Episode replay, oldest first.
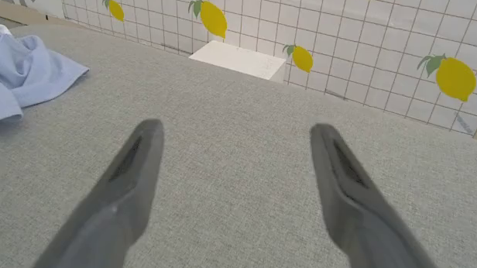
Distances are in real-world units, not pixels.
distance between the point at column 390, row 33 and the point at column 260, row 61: 308 millimeters
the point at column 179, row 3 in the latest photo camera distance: 1026 millimeters
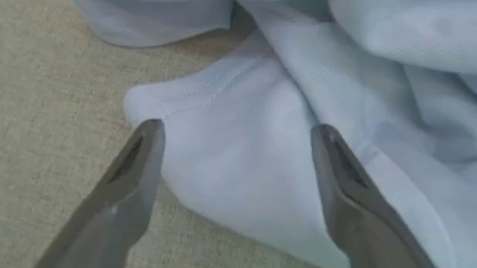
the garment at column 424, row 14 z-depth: 123 millimeters
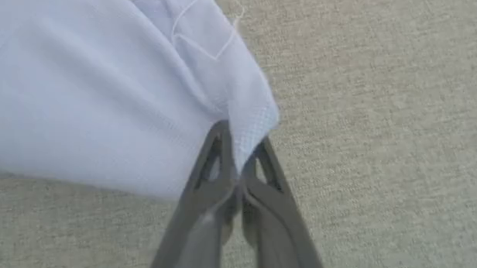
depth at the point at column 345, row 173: 168 millimeters
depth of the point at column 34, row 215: 168 millimeters
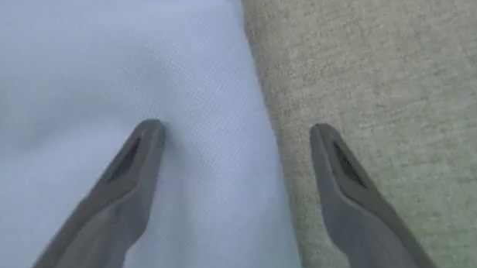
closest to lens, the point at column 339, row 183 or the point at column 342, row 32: The point at column 339, row 183
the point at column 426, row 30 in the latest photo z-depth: 111 millimeters
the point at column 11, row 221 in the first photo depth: 267 millimeters
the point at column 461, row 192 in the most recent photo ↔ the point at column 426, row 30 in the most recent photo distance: 46 millimeters
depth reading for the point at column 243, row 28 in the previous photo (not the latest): 187 millimeters
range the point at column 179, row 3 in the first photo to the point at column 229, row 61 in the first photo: 238 millimeters
